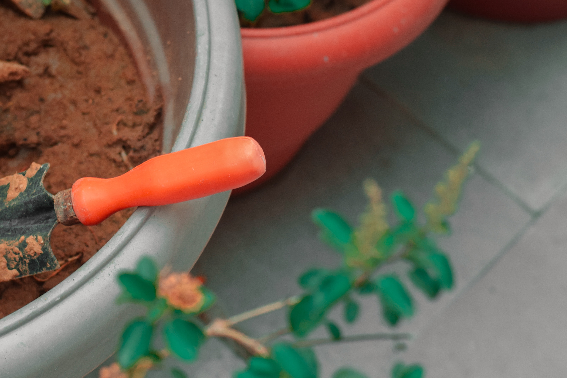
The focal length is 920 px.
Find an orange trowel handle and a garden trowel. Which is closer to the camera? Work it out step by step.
Orange trowel handle: pixel (170, 178), depth ≈ 56.3 cm
Garden trowel: pixel (33, 214), depth ≈ 63.9 cm
Depths: 56.3 < 63.9
Answer: orange trowel handle
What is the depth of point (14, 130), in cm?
73.4
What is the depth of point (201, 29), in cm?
61.9
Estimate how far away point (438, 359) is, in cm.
100.4
